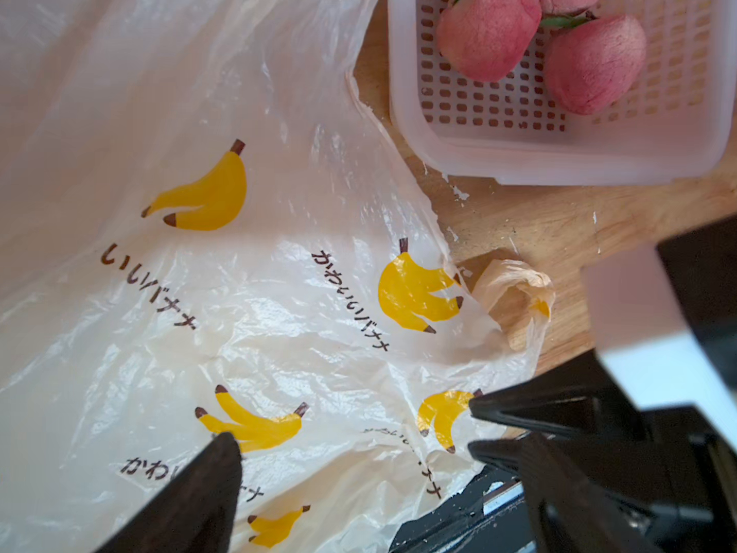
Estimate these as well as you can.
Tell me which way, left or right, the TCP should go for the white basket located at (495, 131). right
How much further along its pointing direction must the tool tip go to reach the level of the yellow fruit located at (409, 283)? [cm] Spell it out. sixteen centimetres
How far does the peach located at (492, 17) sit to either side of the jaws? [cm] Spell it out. right by seven centimetres
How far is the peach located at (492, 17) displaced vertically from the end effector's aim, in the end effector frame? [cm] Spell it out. up by eleven centimetres
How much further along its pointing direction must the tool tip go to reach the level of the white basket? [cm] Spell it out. twenty-five centimetres
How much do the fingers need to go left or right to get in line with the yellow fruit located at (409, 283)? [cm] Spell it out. right by two centimetres
